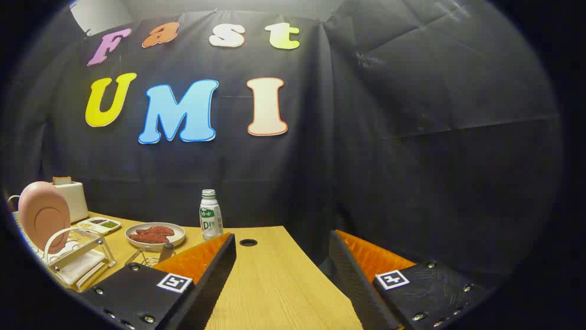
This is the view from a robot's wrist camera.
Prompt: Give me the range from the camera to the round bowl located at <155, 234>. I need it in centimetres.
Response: Around 43.0 cm

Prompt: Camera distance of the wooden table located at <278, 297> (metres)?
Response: Around 0.239 m

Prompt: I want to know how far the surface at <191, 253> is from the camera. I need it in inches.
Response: Around 4.0 in

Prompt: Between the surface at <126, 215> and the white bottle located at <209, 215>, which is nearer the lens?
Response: The white bottle located at <209, 215>

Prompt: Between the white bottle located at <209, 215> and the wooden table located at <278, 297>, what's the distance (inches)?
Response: Around 11.5 in

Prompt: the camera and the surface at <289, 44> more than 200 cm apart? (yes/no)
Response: No

